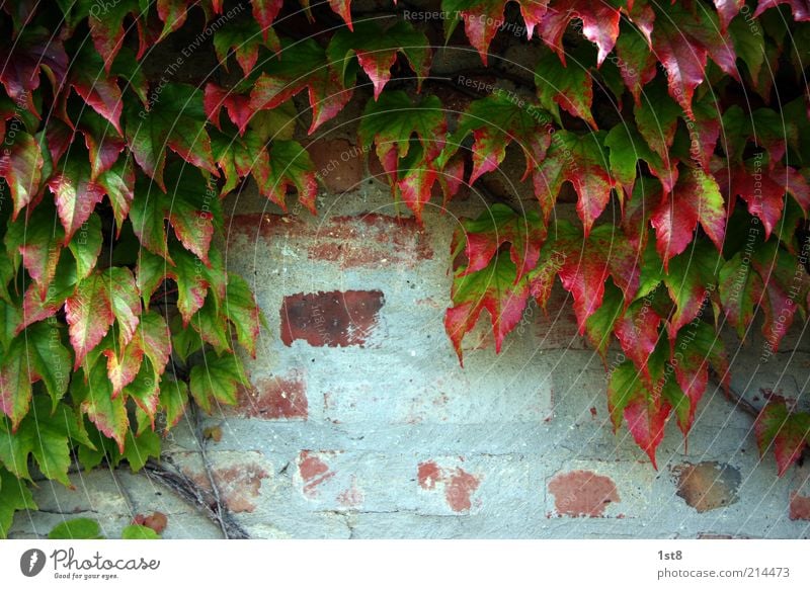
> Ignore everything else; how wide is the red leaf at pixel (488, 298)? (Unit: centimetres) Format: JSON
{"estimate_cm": 10.2}
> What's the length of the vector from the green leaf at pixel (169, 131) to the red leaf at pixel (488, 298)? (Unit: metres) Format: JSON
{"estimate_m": 0.378}
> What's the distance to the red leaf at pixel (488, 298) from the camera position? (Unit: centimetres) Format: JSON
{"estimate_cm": 139.5}
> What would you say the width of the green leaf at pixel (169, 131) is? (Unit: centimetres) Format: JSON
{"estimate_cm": 10.3}
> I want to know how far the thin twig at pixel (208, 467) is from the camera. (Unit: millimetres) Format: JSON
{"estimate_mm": 1470}
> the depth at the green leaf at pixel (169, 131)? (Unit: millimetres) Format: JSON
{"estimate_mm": 1363}
